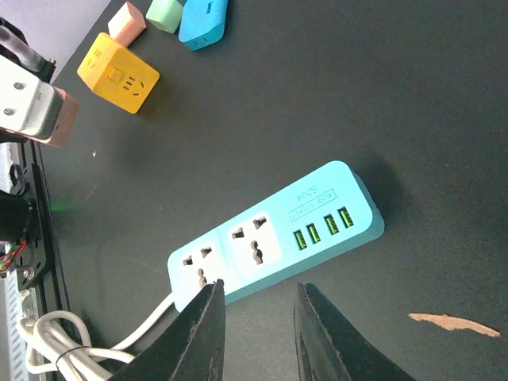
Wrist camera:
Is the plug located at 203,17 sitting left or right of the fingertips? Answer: Left for the plug located at 203,17.
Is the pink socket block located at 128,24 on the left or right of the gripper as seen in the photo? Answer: Left, I think.
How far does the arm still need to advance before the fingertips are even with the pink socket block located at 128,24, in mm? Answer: Around 389 millimetres to go.
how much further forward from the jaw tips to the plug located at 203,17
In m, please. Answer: 0.304 metres or so.
